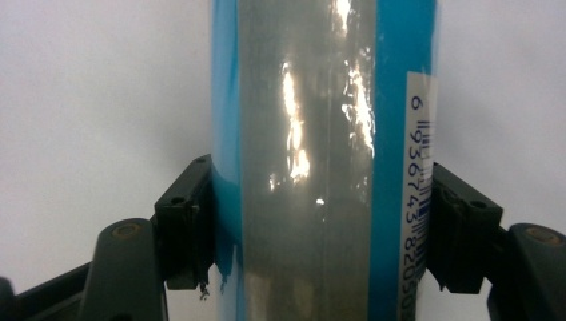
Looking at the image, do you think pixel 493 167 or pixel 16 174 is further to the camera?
pixel 493 167

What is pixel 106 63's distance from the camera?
0.105m

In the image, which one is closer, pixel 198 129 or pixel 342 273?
pixel 342 273

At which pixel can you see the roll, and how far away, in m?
[307, 134], 0.055 m

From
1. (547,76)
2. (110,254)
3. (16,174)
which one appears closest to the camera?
(110,254)

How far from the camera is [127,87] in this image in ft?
0.352

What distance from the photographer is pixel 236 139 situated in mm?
60

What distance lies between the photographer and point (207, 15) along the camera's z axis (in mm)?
108

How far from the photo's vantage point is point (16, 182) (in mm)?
106

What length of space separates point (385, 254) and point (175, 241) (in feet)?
0.153

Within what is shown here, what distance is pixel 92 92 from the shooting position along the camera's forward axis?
106 millimetres

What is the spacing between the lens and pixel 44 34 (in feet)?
0.334

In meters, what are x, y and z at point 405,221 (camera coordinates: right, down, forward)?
(0.026, 0.013, 0.061)

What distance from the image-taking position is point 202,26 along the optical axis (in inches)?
4.26

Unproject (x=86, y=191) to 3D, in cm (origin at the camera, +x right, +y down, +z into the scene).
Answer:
(-7.5, 1.2, 11.0)

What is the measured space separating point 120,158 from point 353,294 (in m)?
0.095

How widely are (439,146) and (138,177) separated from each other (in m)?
0.126

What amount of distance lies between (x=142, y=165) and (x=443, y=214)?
0.337ft
